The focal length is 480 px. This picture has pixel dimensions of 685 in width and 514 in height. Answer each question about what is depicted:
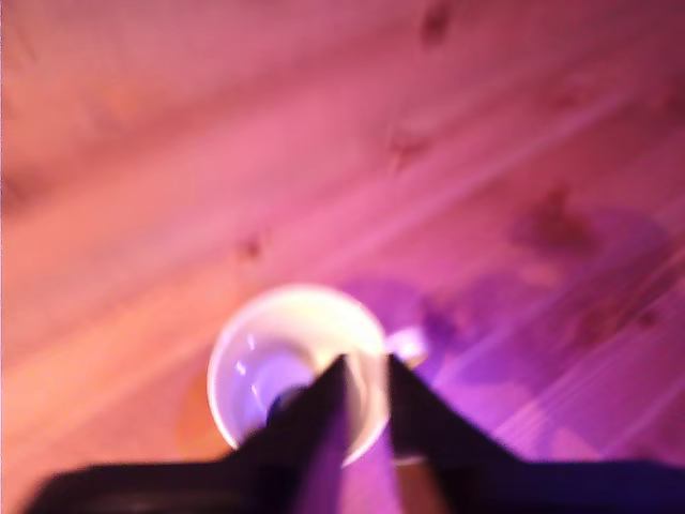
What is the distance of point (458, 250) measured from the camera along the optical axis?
0.356 m

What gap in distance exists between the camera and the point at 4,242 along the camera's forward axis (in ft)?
1.053

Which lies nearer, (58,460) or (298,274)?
(58,460)

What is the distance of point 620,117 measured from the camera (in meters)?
0.433

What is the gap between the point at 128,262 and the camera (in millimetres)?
324

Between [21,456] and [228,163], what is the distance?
227mm

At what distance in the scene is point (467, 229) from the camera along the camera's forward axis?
0.365 metres

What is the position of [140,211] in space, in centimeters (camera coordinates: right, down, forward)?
(-14.4, -3.5, 34.1)

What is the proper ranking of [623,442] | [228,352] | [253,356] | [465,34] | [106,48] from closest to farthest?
[228,352] → [253,356] → [623,442] → [106,48] → [465,34]

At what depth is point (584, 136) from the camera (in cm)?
41.8

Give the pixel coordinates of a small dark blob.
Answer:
(279, 403)

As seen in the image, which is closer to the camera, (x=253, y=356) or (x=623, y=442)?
(x=253, y=356)

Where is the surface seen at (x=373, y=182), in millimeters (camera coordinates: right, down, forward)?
(21, -61, 374)

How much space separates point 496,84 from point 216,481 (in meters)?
0.447

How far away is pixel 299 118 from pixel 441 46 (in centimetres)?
16.0

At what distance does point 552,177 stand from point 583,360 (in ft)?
0.497

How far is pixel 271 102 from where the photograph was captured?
397mm

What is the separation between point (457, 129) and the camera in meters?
0.407
